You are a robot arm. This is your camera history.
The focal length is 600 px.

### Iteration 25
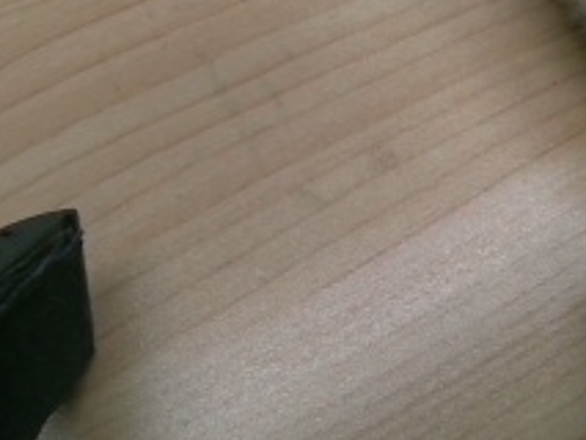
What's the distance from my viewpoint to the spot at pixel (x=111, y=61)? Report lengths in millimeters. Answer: approx. 131 millimeters
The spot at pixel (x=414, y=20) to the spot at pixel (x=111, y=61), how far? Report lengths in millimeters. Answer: approx. 71 millimeters
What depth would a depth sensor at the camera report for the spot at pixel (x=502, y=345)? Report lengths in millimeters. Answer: approx. 110 millimeters
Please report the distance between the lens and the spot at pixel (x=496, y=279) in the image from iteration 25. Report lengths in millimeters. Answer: approx. 115 millimeters

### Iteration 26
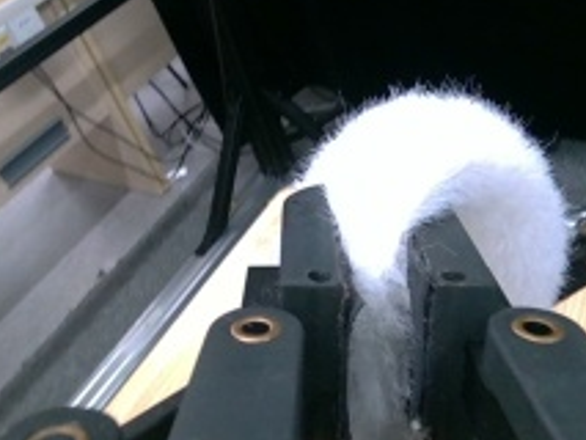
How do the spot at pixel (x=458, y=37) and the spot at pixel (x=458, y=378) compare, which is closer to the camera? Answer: the spot at pixel (x=458, y=378)

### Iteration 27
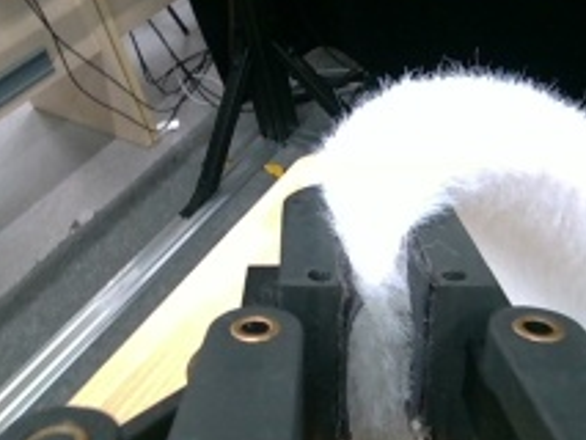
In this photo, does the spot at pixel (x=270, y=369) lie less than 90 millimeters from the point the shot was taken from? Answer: yes
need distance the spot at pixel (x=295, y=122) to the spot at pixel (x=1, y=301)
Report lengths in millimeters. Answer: approx. 851 millimeters
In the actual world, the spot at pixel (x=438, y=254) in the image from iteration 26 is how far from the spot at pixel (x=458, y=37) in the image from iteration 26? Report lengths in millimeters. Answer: approx. 1448 millimeters
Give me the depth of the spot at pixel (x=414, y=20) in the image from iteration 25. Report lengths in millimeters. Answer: approx. 142 millimeters
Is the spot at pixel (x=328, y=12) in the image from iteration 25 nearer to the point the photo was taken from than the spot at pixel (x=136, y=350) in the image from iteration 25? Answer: no
